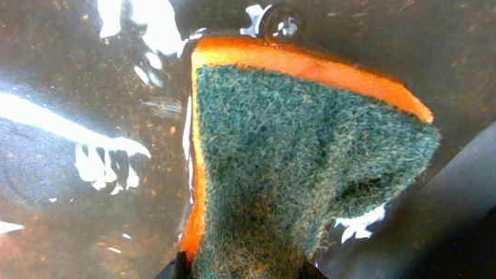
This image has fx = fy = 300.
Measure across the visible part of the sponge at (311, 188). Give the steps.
Actual size: about 5.7 cm
Edges: (194, 182), (397, 194)
Size in the image = sqrt((397 - 194)^2 + (194 - 182)^2) = 203 px
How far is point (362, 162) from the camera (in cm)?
7.8
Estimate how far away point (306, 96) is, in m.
0.07
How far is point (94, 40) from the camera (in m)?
0.08
